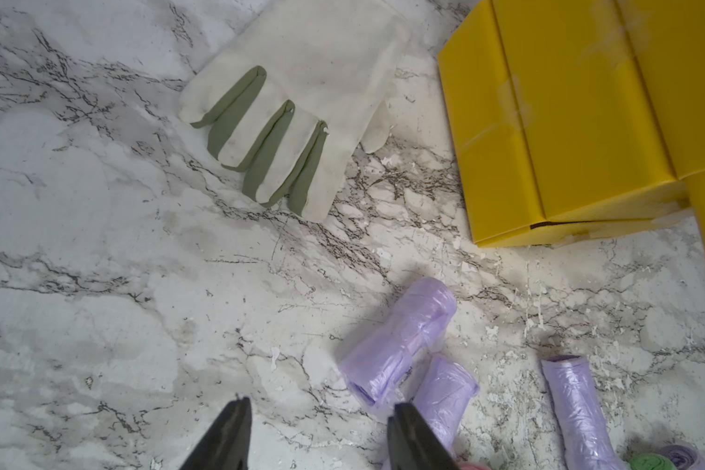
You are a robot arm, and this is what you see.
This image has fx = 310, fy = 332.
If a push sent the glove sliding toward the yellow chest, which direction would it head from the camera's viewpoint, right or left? right
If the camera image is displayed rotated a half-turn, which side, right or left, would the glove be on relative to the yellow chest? right
